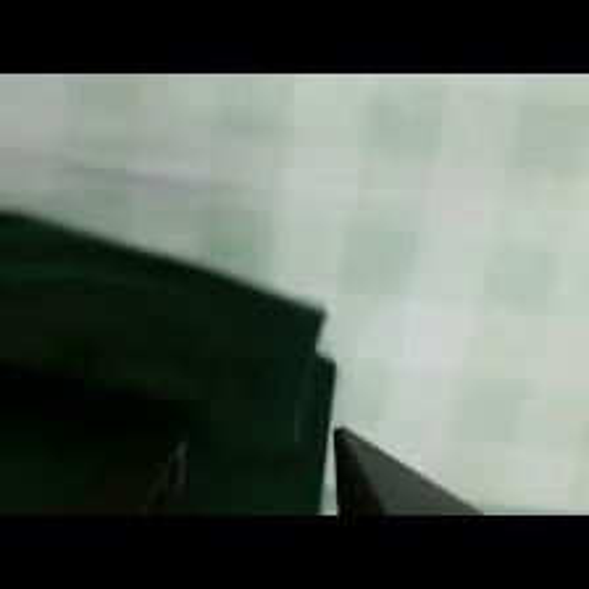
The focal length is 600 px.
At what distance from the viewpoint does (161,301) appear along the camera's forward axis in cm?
31.9

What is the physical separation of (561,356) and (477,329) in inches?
2.04

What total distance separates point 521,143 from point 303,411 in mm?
188

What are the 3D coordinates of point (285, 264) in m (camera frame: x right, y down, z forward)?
(0.016, -0.036, 0.332)

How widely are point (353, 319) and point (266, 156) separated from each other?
0.101m

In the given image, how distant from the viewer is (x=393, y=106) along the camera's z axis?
0.322 meters

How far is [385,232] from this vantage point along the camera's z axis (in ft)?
1.090

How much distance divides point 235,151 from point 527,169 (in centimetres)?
15.9

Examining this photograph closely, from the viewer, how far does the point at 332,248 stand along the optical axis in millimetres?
332

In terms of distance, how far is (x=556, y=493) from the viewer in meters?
0.357

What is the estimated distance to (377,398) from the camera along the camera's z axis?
0.346m

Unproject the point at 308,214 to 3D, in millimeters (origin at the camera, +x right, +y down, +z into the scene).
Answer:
(29, -63, 329)

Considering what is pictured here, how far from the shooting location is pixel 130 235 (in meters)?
0.326

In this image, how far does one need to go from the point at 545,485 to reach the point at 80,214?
308 millimetres

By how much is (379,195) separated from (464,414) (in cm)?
13.5

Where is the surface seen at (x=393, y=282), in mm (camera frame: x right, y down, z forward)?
(77, -26, 336)

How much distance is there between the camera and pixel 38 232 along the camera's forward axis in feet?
1.064

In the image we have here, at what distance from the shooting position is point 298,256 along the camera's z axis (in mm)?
332
